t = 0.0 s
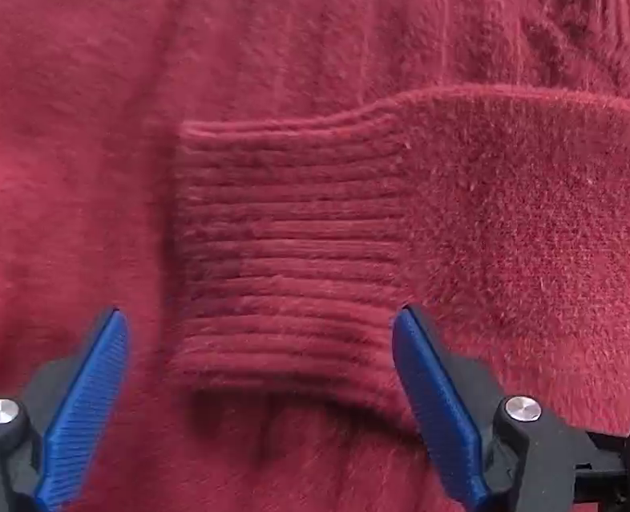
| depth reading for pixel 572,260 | 13 cm |
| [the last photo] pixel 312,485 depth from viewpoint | 12 cm |
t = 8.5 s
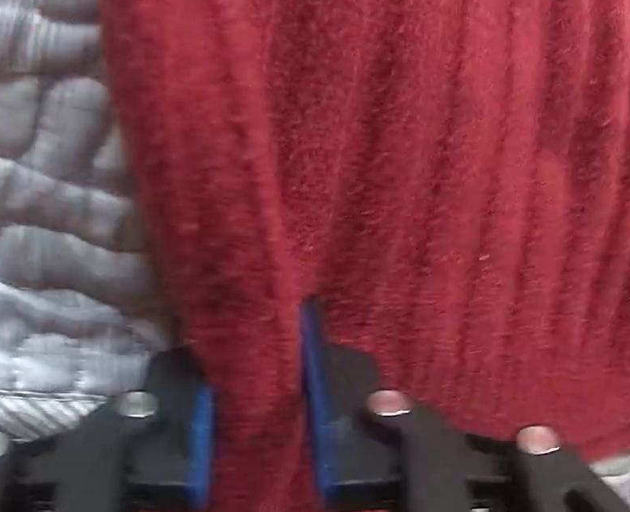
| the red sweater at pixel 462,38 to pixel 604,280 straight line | 10 cm |
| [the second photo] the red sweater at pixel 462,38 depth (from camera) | 12 cm |
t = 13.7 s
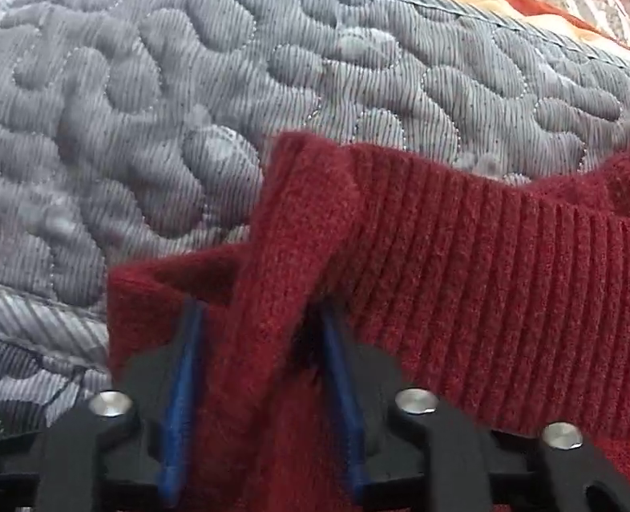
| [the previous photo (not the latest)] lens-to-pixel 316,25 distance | 10 cm |
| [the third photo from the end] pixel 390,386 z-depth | 12 cm |
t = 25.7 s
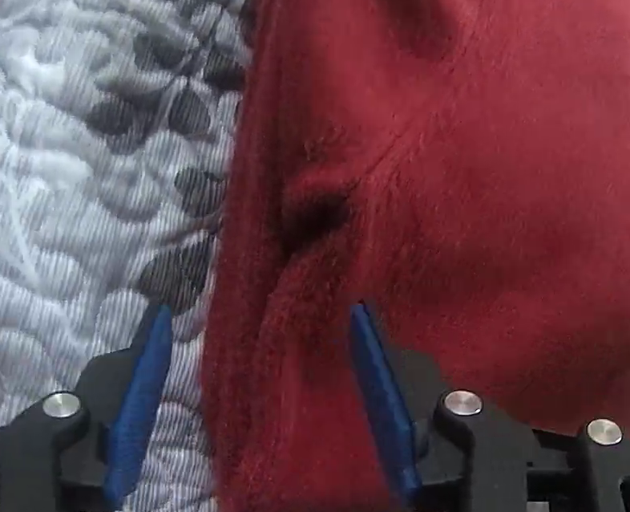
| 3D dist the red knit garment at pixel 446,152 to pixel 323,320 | 7 cm |
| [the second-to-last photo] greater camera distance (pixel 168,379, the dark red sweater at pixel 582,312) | the dark red sweater at pixel 582,312 |
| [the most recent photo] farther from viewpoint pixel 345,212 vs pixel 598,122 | pixel 598,122 |
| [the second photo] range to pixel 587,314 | 16 cm |
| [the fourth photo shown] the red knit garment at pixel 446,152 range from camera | 15 cm |
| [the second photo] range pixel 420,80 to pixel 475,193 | 3 cm |
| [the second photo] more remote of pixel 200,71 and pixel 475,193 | pixel 475,193 |
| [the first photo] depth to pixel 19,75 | 13 cm |
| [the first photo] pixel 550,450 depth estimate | 7 cm |
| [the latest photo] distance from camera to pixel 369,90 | 15 cm |
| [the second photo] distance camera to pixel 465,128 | 12 cm |
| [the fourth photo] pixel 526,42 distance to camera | 17 cm |
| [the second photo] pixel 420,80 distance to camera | 11 cm |
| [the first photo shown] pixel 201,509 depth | 12 cm |
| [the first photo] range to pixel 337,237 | 13 cm |
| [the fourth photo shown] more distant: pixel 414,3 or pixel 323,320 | pixel 414,3 |
